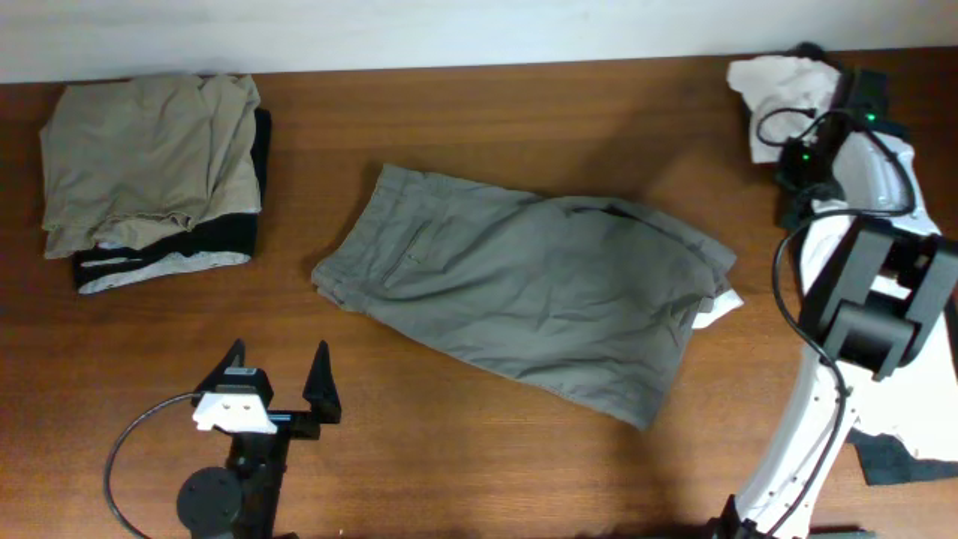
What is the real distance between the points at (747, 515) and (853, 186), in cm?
35.5
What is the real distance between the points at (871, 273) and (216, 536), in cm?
61.0
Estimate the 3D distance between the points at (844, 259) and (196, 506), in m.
0.609
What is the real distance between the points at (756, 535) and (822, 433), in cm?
12.4
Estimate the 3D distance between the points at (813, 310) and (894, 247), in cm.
8.8
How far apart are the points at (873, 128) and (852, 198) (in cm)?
10.1
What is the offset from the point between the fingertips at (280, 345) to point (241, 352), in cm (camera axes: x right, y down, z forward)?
-4.6, 0.9, 0.8
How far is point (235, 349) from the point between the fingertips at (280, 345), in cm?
4.9
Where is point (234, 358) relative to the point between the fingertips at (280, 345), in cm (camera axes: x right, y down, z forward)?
-4.9, 1.4, -0.8
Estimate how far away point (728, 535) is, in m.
0.704
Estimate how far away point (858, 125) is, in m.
0.745
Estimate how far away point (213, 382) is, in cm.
72.1
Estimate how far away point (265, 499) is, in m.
0.668
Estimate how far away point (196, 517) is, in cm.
58.6
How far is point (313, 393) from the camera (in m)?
0.693
